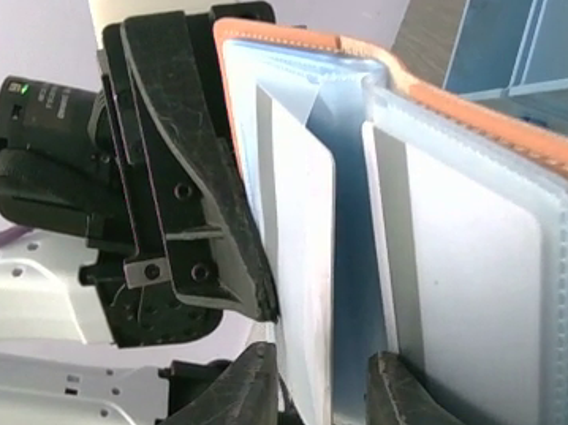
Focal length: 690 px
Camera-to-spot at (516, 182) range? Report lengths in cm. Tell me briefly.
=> Estimated at 9.0 cm.
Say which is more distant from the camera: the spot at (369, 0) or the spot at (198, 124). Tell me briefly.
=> Probably the spot at (369, 0).
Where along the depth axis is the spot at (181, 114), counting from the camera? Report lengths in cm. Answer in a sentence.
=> Its depth is about 23.1 cm.
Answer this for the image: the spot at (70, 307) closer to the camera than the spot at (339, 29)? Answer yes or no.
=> yes
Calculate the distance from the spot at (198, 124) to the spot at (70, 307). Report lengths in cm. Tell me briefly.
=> Just about 18.8 cm.
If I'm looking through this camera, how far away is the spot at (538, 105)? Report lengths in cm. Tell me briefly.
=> Looks like 30.3 cm.
